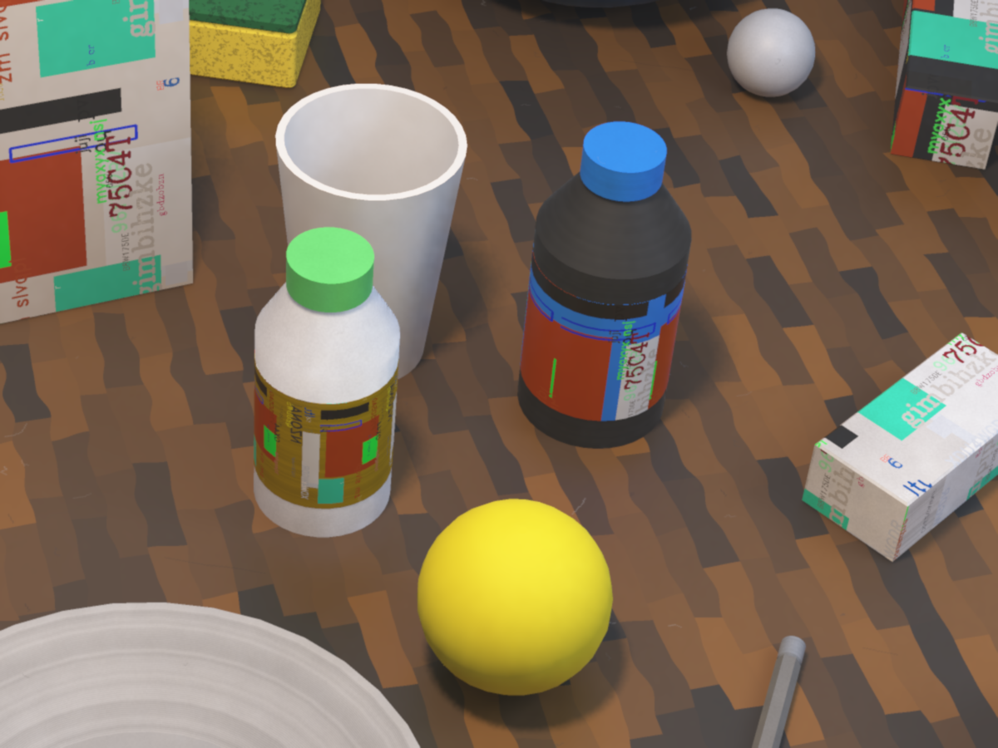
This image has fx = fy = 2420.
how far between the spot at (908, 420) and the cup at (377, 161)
8.9 inches
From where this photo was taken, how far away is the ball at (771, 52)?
42.5 inches
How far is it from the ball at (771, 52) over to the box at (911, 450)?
9.9 inches
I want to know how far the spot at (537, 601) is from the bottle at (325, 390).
4.3 inches
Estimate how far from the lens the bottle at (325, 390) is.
32.9 inches
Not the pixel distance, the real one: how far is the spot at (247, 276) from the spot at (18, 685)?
9.4 inches
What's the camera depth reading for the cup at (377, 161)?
36.9 inches
